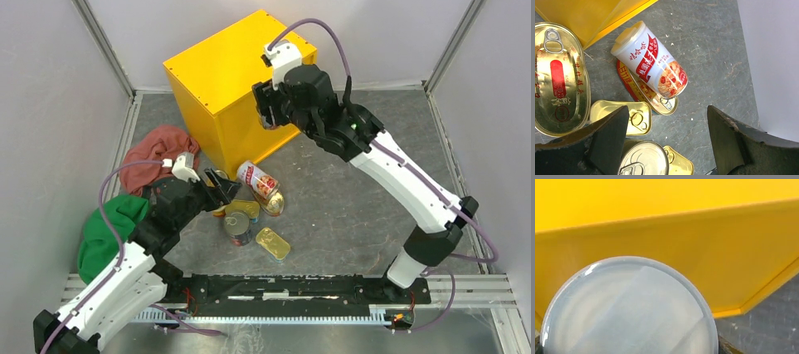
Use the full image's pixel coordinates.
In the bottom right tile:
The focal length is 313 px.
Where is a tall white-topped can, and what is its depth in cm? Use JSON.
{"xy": [630, 343], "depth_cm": 11.0}
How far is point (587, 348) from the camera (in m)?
0.111
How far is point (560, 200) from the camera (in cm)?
21.9
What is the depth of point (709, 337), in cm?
11.3
